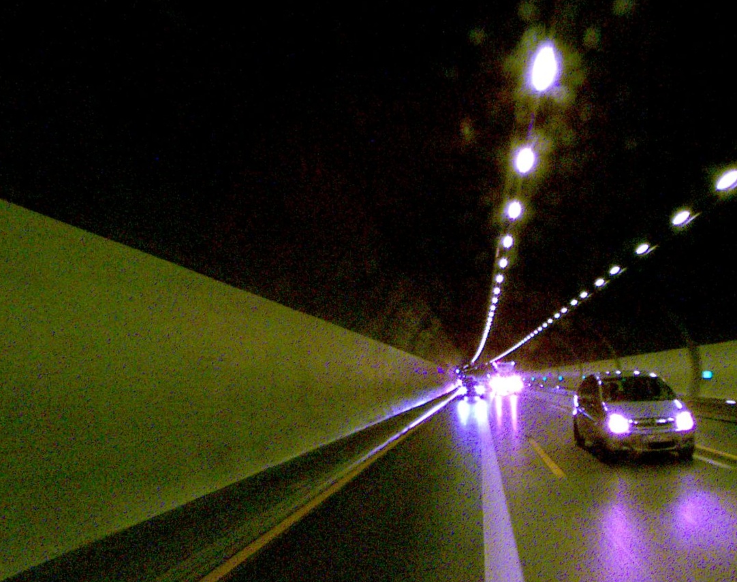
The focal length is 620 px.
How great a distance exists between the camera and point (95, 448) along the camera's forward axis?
6710 mm

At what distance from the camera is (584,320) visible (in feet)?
179

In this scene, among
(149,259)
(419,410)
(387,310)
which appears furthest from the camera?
(419,410)

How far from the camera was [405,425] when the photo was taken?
21.3m

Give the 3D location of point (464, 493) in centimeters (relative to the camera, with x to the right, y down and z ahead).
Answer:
(141, 292, 859)

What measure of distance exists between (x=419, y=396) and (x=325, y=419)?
76.4 feet

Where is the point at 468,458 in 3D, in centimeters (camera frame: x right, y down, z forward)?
(215, 348, 1249)

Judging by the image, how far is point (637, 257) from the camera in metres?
30.0

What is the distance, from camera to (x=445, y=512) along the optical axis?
7.43 metres

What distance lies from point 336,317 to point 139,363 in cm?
900

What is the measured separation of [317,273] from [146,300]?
20.0ft

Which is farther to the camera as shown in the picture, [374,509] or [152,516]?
[374,509]

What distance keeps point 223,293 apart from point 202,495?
3.01 meters

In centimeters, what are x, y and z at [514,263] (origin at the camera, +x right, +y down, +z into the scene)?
(832, -152, 3415)

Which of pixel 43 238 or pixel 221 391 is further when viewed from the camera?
pixel 221 391

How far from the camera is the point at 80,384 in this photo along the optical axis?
671 centimetres

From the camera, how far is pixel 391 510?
778 centimetres

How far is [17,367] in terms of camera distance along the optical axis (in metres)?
5.90

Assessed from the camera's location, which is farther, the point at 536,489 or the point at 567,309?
the point at 567,309

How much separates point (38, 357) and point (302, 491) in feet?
14.1

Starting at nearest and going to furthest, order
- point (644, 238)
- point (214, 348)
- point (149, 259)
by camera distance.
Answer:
1. point (149, 259)
2. point (214, 348)
3. point (644, 238)

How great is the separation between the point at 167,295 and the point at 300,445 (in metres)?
5.59

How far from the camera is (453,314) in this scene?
4076cm
